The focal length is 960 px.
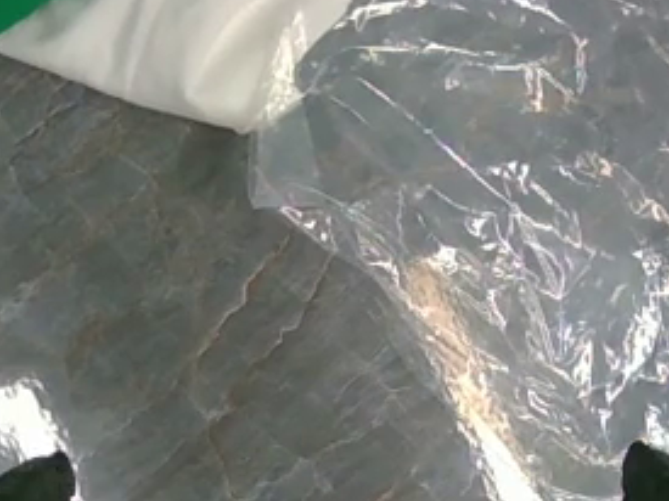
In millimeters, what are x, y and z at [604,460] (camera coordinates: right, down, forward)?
(114, 88, 392)

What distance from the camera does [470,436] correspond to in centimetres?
37.9

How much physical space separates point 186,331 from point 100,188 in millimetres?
61

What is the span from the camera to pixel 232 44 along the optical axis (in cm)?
33.9

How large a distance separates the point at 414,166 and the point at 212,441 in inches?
5.20

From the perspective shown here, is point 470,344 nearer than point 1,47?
No

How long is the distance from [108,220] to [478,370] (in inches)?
6.10

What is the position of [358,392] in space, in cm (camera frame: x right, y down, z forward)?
(1.0, 5.6, 37.0)

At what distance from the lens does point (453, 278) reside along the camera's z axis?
0.381 meters

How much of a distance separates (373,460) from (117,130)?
0.519 ft

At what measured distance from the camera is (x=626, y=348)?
396 mm

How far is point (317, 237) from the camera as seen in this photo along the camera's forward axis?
1.213 ft

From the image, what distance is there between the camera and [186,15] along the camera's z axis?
33.1 centimetres

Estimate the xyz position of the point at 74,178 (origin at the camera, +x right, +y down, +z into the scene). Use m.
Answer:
(-0.094, -0.025, 0.351)

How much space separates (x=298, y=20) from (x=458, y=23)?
7.0cm

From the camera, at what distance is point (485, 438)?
0.381 meters

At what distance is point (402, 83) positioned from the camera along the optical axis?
0.379 m

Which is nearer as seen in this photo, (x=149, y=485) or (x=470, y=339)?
(x=149, y=485)

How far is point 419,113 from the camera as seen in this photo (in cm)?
38.0

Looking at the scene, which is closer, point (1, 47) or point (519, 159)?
point (1, 47)

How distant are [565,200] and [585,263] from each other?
2.7cm
